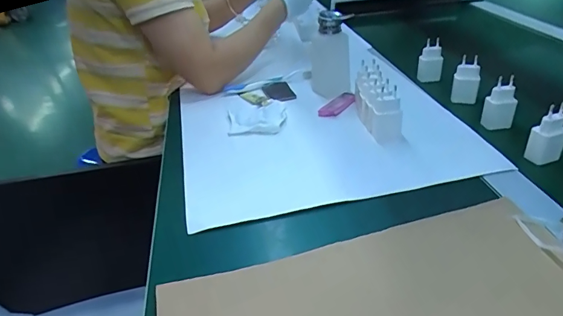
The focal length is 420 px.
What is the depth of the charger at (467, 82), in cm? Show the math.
Edge pixels: (465, 54), (457, 103)
Physical size ≈ 8.6 cm
Size in pixels = √((465 − 457)² + (103 − 54)²) = 50 px
Depth = focal length × physical size ÷ size in pixels = 420 × 8.6 ÷ 50 = 72.2 cm
